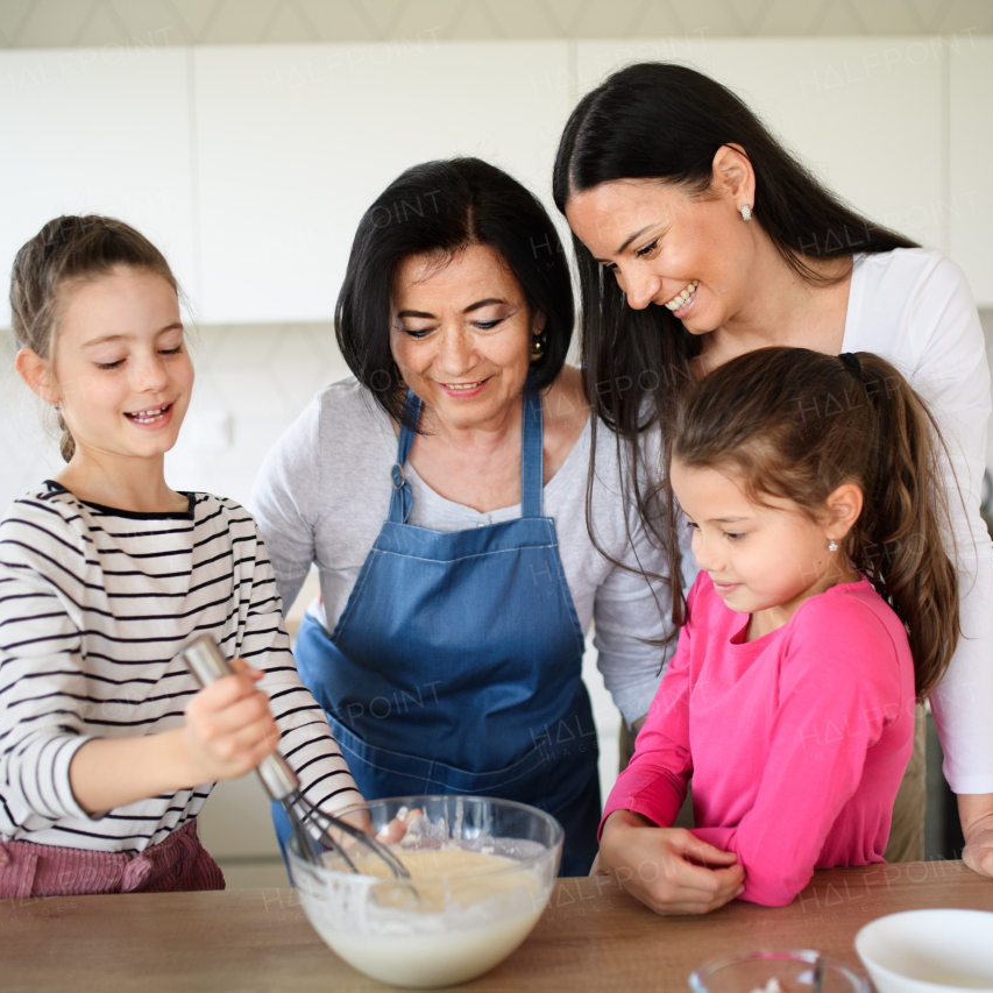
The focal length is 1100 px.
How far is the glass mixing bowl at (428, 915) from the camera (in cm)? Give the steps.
Edge pixels: (288, 863), (559, 863)
Physical span ≈ 18.4 cm
Span in pixels = 559 - 288 = 271 px
Depth = focal length × physical span / span in pixels = 1100 × 18.4 / 271 = 74.7 cm
